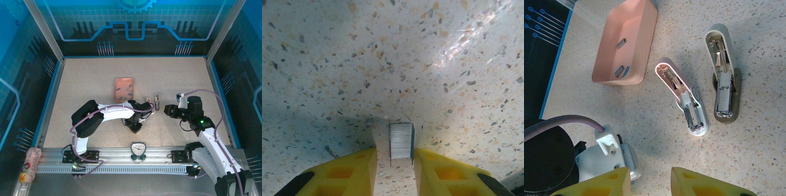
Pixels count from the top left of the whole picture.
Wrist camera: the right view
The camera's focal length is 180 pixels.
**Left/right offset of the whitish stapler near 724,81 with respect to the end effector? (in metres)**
0.089 m right, roughly.

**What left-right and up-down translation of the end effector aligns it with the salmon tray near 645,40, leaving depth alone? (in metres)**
Move the gripper 0.008 m left and 0.043 m up.

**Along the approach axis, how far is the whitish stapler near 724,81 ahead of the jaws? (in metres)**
Approximately 0.137 m.

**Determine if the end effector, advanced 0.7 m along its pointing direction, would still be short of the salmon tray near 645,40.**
No

